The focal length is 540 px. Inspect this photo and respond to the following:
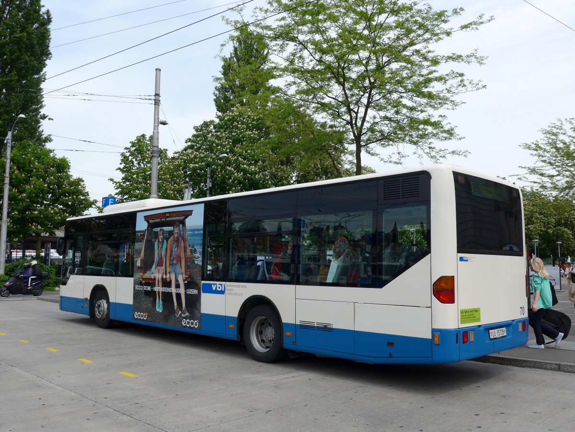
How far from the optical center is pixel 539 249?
74.6 m

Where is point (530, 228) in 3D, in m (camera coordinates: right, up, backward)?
(26.56, -1.39, -58.66)

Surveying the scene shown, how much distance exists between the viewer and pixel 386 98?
15867 mm

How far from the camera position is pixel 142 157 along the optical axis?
107ft

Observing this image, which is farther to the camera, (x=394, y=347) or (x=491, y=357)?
(x=491, y=357)

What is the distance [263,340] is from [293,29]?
1022 cm

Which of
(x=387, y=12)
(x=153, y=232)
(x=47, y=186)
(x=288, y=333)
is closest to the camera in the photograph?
(x=288, y=333)

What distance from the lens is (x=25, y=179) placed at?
101 feet

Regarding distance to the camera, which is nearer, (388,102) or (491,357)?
(491,357)

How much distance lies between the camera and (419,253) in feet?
22.7

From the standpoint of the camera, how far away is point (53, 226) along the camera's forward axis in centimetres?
3108

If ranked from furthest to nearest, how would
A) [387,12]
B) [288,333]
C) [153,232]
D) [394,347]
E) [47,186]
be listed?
1. [47,186]
2. [387,12]
3. [153,232]
4. [288,333]
5. [394,347]

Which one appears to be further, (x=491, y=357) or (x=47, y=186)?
(x=47, y=186)

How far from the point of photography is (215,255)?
10.1 m

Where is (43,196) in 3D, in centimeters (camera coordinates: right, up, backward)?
(-1388, 113, -3053)

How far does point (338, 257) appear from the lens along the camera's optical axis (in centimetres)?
791

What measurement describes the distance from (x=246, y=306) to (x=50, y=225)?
2502 centimetres

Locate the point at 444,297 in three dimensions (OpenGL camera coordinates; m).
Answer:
(1.96, -1.02, -6.67)

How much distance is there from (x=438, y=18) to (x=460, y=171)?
32.3ft

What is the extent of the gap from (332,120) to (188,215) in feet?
25.2

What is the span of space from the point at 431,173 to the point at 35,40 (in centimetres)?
3994

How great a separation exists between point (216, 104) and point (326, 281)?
43571mm

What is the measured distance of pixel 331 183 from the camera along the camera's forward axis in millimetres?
8250
